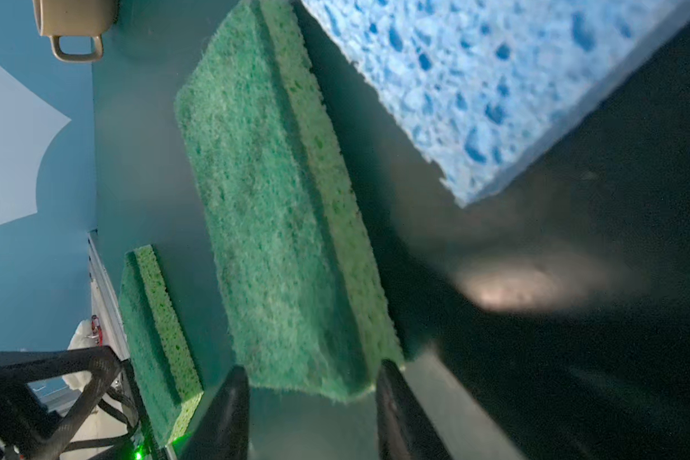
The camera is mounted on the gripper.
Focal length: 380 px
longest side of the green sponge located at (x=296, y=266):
5 in
